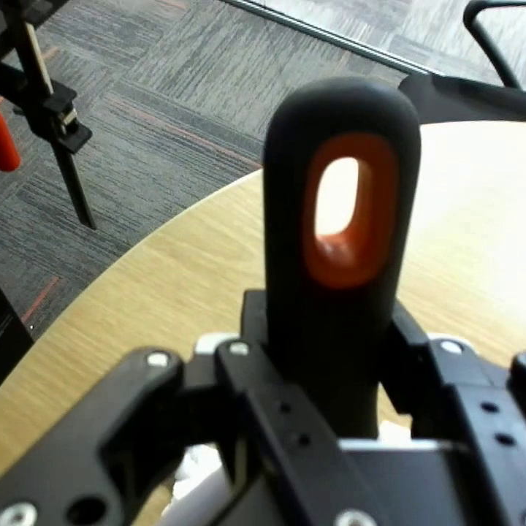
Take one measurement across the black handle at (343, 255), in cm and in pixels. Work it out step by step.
Physical size ≈ 3.2 cm
Edge pixels: (264, 243), (401, 264)
Size in the image = √((401 − 264)² + (264 − 243)²) = 139 px
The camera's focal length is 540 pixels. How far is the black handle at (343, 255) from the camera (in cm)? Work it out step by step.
Distance from the camera = focal length × physical size ÷ size in the image = 540 × 3.2 ÷ 139 = 12.4 cm
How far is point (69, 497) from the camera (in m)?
0.082
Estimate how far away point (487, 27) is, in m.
1.711
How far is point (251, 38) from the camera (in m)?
1.691
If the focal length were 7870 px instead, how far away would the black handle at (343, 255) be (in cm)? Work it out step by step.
Distance from the camera = focal length × physical size ÷ size in the image = 7870 × 3.2 ÷ 139 = 181.2 cm
